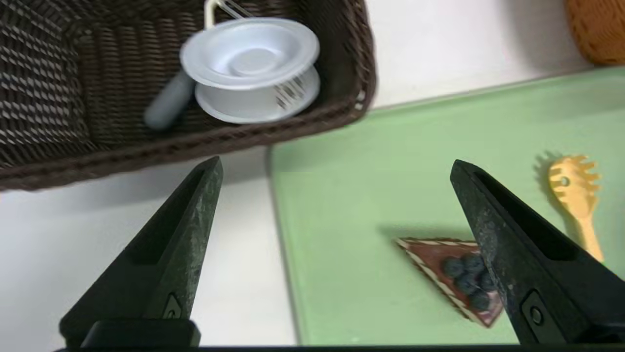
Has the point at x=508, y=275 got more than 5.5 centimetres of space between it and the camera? Yes
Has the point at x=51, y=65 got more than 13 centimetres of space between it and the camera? Yes
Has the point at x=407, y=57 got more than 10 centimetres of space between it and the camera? Yes
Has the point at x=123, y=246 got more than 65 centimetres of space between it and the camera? No
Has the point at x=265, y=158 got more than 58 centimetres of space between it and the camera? No
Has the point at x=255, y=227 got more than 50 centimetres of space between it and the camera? No
